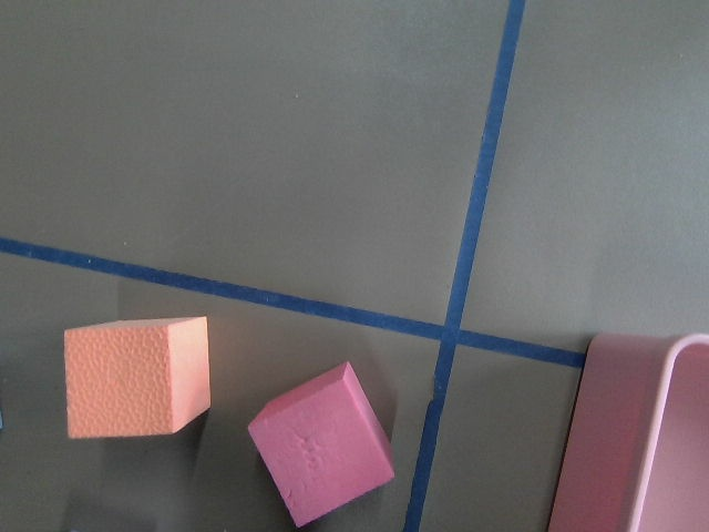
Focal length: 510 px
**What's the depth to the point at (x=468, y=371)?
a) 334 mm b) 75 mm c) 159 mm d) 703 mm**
a) 334 mm

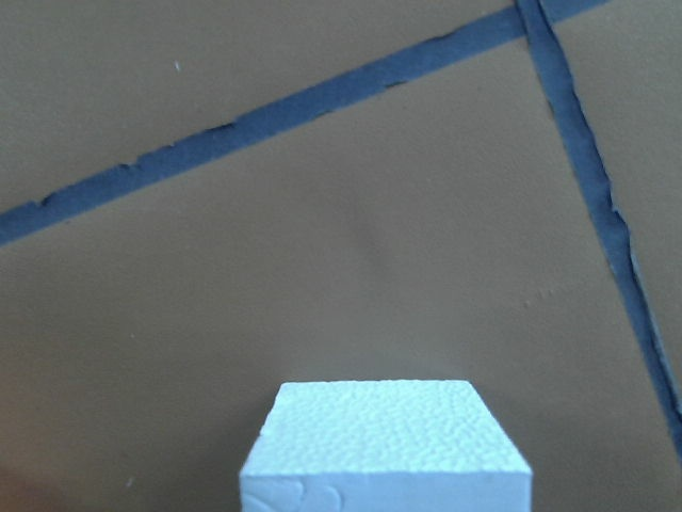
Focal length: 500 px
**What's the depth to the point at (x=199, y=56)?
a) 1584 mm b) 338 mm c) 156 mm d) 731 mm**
c) 156 mm

